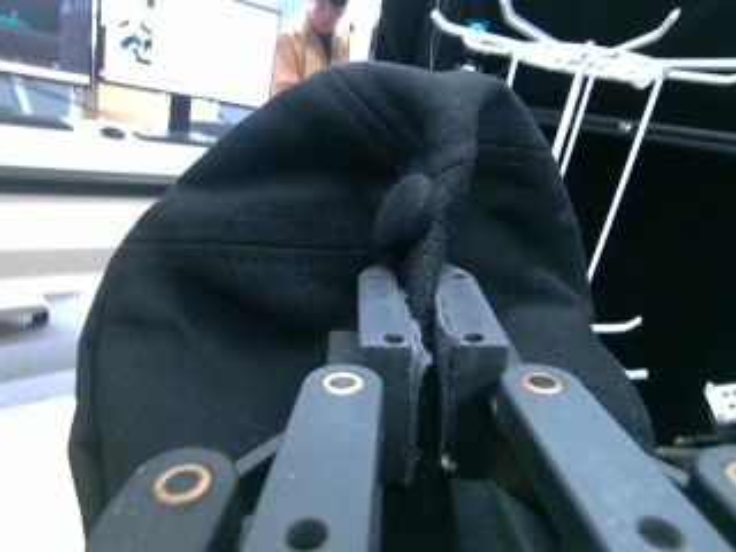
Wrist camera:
Out of the spot at x=288, y=318 and the spot at x=203, y=118, which one is the farther away? -> That's the spot at x=203, y=118.
Find how much deeper the spot at x=645, y=270 is than the spot at x=152, y=389 in this image. -> My estimate is 116.5 cm.
The spot at x=224, y=215 — depth? -> Close to 13.9 cm.
So how far away from us is the spot at x=279, y=127 in this picture? -> That's 14.4 cm.
Taking depth into account, what's the distance between the spot at x=645, y=270 and the spot at x=279, y=127? -> Roughly 136.2 cm in a straight line.
Under 7 cm from the camera, the spot at x=129, y=251? -> No.
